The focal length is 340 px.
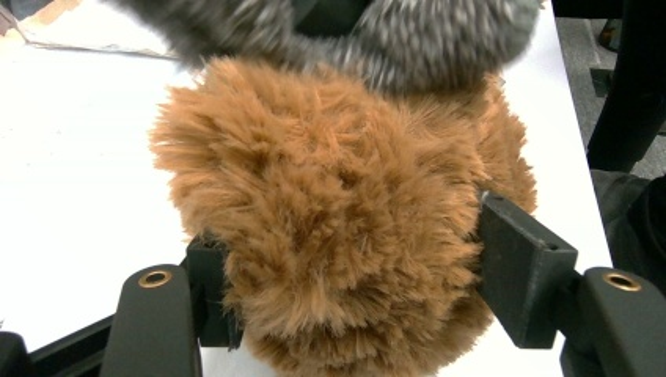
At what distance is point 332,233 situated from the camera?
0.08 meters

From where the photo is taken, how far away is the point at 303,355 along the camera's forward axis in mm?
94

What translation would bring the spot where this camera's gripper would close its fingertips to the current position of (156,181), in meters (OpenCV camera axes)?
(-0.128, -0.012, 0.114)

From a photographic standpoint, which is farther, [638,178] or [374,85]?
[638,178]

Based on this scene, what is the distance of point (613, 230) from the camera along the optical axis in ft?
0.94

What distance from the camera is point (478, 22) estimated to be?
0.263 ft

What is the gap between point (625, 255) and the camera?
0.27 meters

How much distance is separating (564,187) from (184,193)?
0.22m

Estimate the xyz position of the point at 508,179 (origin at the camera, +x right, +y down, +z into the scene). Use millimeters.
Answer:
(48, -2, 94)

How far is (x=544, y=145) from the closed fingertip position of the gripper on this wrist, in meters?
0.18

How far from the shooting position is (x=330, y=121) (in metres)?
0.08

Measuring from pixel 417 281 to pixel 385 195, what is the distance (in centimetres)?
2.3

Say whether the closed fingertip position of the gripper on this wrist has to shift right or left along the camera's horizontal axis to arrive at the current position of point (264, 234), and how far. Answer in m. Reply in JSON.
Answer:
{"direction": "left", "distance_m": 0.023}

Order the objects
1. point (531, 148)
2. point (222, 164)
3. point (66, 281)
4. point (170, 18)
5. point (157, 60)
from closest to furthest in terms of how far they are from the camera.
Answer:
point (222, 164), point (170, 18), point (66, 281), point (531, 148), point (157, 60)

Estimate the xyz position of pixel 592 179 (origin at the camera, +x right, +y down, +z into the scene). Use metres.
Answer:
(0.258, -0.009, 0.337)

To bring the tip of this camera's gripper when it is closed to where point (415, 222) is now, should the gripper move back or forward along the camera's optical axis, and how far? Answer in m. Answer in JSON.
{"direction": "back", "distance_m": 0.025}

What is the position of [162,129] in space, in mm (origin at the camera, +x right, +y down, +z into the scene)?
(-33, -12, 67)

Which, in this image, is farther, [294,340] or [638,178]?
[638,178]

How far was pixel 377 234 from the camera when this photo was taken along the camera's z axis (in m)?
0.09

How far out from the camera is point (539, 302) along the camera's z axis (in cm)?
7.1

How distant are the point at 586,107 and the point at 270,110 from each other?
143.0 centimetres

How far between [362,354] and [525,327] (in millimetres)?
36

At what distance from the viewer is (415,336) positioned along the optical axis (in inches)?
3.15

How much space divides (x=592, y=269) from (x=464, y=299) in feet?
0.10

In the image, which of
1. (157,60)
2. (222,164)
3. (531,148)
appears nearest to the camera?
(222,164)

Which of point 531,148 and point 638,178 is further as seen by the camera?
point 638,178

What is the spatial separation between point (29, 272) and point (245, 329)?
0.630ft
